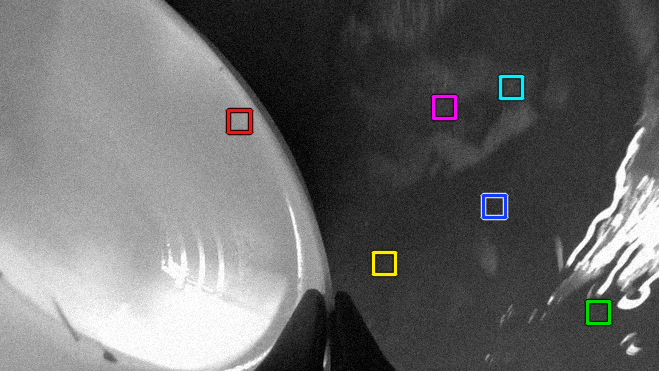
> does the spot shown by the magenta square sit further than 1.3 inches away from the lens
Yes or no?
Yes.
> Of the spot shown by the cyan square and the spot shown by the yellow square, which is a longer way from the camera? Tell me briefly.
That would be the spot shown by the yellow square.
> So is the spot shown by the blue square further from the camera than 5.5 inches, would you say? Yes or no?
No.
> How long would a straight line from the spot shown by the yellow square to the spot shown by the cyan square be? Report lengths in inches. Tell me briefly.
Roughly 2.3 inches in a straight line.
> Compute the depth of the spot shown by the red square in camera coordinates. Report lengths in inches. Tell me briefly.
It's about 3.6 inches away.
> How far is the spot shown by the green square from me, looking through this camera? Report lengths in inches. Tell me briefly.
Roughly 3.7 inches from the viewpoint.
